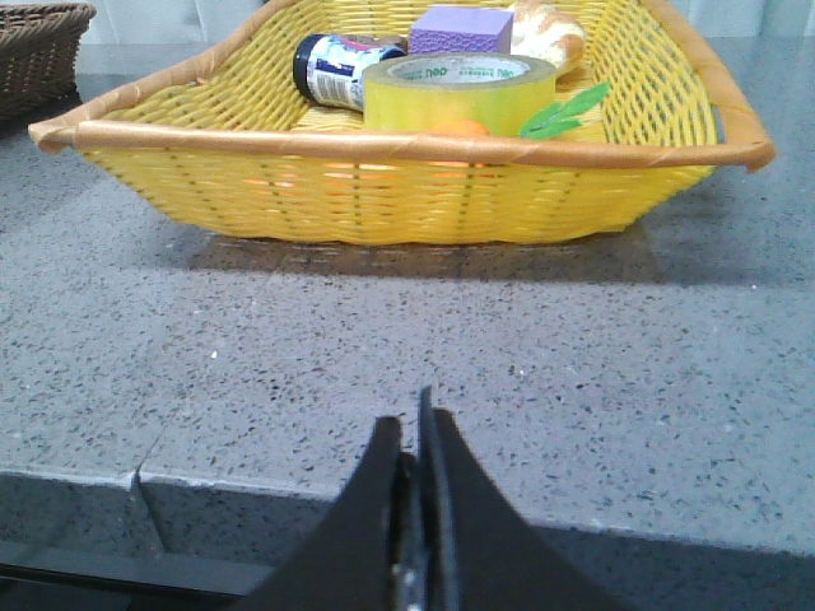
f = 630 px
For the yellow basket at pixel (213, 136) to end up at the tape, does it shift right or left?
right
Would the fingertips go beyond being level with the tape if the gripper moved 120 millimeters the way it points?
No.
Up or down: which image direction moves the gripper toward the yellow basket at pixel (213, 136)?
up
